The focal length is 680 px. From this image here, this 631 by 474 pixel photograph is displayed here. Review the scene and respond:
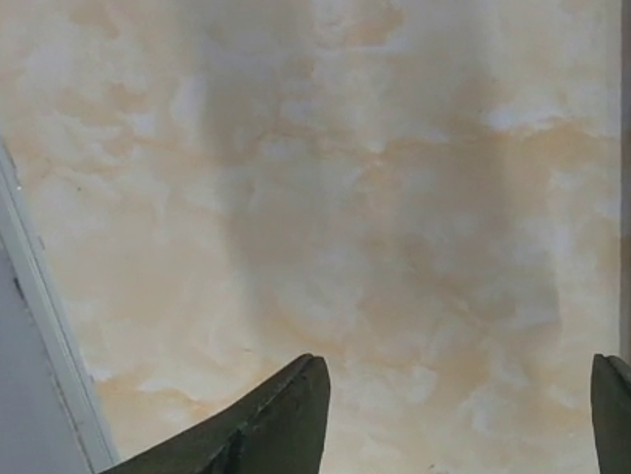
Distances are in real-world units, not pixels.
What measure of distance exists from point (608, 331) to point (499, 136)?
56 mm

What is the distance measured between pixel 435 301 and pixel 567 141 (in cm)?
5.3

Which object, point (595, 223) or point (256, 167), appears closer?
point (595, 223)

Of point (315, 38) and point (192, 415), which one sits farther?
point (192, 415)

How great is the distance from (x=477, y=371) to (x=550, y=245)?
41 mm

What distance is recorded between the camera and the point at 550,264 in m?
0.156

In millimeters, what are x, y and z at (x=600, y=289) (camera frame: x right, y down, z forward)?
(69, 12, 153)

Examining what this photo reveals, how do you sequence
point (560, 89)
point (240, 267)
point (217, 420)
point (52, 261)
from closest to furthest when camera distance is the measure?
point (217, 420)
point (560, 89)
point (240, 267)
point (52, 261)

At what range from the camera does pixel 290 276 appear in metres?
0.183

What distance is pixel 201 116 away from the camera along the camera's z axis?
17.6 cm

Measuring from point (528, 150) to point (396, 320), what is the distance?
57mm

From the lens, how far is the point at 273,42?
16.2 centimetres

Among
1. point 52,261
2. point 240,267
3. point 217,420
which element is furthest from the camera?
point 52,261

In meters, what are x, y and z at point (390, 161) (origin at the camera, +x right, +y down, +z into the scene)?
(0.018, -0.018, 0.162)

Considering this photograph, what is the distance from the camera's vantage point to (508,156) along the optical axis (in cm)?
15.1

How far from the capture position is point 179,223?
0.189 metres

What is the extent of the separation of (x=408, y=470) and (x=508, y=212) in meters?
0.085

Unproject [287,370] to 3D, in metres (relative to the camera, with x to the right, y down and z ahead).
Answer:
(-0.005, 0.026, 0.133)

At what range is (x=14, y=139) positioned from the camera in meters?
0.197

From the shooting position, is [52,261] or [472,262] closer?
[472,262]

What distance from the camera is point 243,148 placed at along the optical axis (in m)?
0.175

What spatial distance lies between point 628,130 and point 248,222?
97 millimetres

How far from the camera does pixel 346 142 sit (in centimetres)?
16.4
